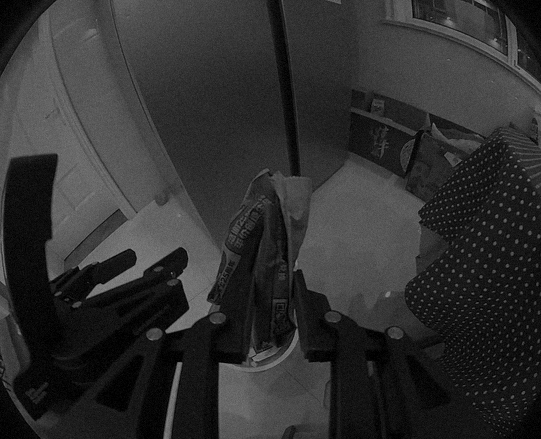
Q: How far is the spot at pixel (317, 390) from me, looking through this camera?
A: approximately 0.505 m
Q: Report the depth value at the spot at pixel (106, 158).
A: approximately 0.831 m
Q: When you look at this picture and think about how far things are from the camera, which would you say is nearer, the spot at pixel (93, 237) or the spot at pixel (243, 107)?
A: the spot at pixel (243, 107)
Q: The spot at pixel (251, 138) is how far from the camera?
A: approximately 0.614 m
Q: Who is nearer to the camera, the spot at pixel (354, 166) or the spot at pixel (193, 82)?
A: the spot at pixel (193, 82)
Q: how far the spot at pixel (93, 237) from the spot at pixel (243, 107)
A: approximately 1.416 m
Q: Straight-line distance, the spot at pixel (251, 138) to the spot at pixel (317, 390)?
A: approximately 0.837 m
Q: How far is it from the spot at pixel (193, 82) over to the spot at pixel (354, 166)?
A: approximately 1.024 m
